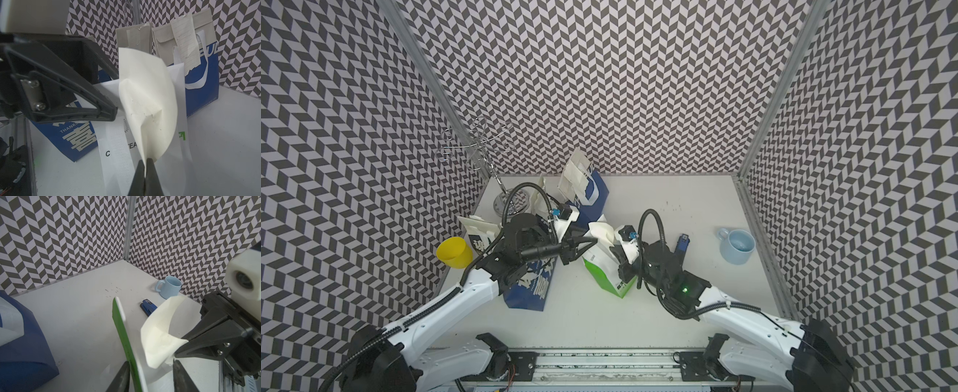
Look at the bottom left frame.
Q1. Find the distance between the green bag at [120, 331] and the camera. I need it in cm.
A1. 10.2 cm from the camera.

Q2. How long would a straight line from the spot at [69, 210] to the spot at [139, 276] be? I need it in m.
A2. Close to 0.400 m.

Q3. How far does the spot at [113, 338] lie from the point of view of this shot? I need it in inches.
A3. It's about 14.4 in away.

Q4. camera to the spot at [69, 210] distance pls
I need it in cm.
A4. I'd estimate 46.2 cm.

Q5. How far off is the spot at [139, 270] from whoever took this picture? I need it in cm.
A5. I'd estimate 72.4 cm.

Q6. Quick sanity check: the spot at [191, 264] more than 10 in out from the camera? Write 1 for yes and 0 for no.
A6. 1

